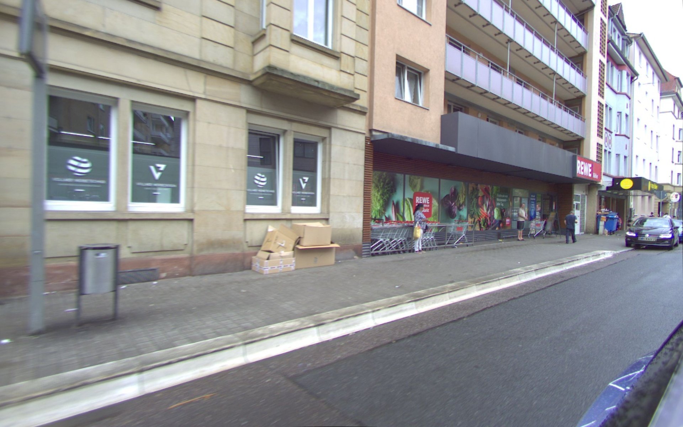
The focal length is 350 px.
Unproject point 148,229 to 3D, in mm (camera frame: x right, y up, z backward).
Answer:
(-3379, -340, -6320)

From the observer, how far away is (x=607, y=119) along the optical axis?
24032 mm

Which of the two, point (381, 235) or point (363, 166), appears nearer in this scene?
point (363, 166)

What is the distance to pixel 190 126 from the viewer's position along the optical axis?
22.2ft

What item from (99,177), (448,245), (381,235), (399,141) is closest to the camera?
(99,177)

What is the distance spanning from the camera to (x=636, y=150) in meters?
31.1

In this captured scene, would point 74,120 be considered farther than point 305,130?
Yes

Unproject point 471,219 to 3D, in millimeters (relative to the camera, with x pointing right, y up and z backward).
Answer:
(5925, -430, -15518)

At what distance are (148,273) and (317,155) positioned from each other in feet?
15.5

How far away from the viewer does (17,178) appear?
16.9 ft

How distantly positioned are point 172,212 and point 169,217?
97 mm

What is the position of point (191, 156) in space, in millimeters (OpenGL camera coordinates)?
(-2801, 977, -6813)

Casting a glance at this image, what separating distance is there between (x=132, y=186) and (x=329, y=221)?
14.5 ft

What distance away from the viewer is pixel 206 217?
692 centimetres

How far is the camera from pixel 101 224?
5874mm

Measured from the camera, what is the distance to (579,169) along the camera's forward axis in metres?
18.4

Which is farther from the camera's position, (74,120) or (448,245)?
(448,245)

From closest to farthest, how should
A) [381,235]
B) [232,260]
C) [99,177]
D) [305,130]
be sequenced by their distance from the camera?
[99,177] < [232,260] < [305,130] < [381,235]

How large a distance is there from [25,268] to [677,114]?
221ft

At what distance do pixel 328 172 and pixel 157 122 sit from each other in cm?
590

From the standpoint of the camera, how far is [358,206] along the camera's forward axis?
962 cm

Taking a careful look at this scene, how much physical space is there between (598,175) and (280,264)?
2134 cm

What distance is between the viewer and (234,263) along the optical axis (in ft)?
23.9
